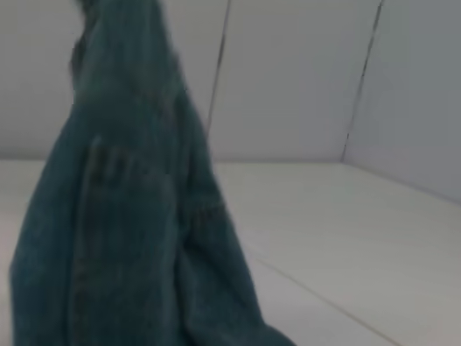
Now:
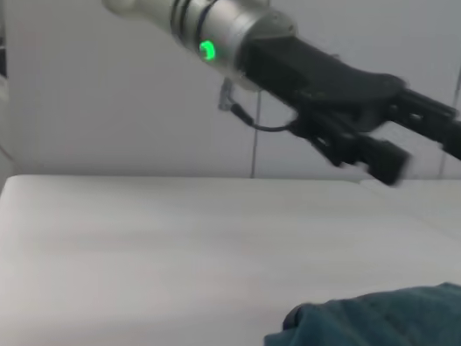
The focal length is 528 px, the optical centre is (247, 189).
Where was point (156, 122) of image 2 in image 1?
out of view
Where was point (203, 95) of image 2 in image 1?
out of view
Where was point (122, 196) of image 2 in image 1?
out of view
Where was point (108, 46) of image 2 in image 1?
out of view
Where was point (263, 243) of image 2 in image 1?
out of view
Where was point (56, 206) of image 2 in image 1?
out of view
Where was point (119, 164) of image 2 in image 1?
out of view
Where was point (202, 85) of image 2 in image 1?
out of view
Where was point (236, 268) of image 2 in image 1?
out of view
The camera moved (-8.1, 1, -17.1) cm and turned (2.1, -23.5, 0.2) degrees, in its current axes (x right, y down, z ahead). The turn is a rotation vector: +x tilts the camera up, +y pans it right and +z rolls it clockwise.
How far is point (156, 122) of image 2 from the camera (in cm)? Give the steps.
Match in image 1: out of view, so can't triangulate
Estimated depth: about 84.2 cm
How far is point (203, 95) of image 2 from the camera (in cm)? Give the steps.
Match in image 1: out of view, so can't triangulate
Estimated depth: about 84.5 cm
